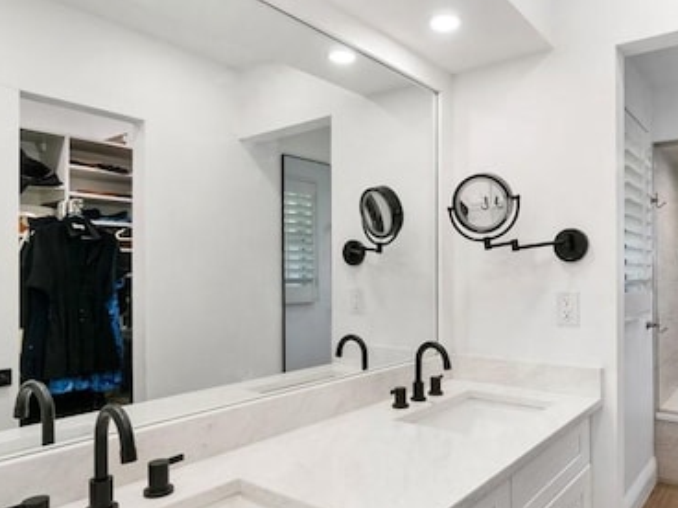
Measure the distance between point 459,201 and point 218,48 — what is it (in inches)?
39.1

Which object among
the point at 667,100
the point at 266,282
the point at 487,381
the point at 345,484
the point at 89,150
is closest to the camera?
the point at 345,484

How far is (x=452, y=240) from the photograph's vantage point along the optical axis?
7.03 ft

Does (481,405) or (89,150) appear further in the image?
(481,405)

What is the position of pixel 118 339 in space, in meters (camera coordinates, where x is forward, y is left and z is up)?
(1.32, 0.50, -0.21)

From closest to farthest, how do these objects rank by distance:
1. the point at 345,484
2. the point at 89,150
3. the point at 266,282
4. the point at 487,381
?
the point at 345,484, the point at 89,150, the point at 266,282, the point at 487,381

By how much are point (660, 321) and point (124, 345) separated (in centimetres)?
308

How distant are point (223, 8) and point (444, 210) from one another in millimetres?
1066

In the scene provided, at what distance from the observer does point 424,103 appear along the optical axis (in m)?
2.10

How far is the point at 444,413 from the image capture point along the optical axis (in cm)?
178

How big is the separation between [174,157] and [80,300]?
16.7 inches

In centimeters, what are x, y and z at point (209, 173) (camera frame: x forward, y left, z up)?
(150, 33, 21)

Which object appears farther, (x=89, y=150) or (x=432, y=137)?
(x=432, y=137)

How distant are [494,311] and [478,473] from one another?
0.99m

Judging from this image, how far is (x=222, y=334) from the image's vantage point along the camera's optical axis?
58.8 inches

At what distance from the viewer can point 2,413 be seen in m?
1.13

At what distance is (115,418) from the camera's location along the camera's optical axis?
0.98 meters

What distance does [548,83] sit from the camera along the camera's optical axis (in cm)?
189

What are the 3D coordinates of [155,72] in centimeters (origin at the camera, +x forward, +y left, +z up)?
(143, 44, 44)

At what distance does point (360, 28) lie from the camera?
1810 mm

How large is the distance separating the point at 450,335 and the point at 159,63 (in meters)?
1.37

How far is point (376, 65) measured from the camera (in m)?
1.90

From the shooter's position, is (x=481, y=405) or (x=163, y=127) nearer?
(x=163, y=127)
